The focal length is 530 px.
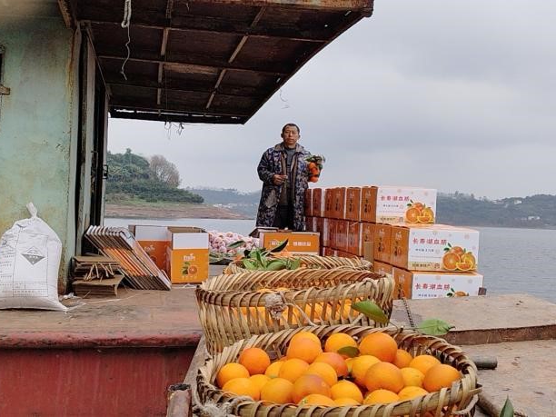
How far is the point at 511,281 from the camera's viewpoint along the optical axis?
17.4 meters

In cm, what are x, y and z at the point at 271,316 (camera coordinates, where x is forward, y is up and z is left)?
(195, -40, 3)

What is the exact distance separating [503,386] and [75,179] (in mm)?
3782

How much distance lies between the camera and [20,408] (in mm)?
3140

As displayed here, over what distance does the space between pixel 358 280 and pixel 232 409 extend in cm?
135

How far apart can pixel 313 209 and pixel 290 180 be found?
524 mm

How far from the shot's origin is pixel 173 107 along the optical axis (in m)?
8.41

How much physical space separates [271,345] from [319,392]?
434 millimetres

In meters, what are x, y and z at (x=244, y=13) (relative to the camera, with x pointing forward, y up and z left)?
(4.45, 1.65, 0.28)

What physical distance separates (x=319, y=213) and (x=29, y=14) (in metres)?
4.01

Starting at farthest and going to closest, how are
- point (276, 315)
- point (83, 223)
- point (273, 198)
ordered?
point (273, 198), point (83, 223), point (276, 315)

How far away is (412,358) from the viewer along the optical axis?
1.56 meters

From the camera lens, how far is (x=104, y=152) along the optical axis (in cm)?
715

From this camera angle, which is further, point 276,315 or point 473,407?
point 276,315

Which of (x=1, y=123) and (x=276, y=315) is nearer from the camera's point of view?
(x=276, y=315)

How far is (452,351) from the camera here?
151cm

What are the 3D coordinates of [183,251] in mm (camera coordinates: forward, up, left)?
(5071, -415, 922)

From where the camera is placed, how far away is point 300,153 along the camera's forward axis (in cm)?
716

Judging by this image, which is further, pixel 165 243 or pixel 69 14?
pixel 165 243

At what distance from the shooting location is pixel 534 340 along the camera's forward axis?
291 cm

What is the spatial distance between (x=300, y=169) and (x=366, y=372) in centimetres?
583

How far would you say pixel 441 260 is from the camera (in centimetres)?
440

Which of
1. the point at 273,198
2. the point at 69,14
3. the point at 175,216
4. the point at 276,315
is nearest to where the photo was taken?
the point at 276,315
